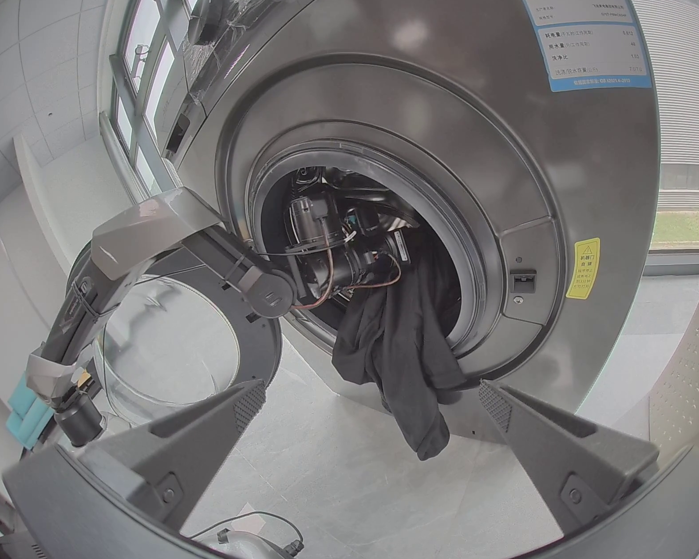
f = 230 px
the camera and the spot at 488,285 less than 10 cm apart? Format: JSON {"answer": false}
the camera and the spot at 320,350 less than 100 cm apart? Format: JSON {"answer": true}
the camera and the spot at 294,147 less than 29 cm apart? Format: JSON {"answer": true}
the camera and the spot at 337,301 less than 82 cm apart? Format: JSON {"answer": true}
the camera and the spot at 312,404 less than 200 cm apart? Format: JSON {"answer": true}
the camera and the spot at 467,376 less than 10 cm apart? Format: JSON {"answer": false}
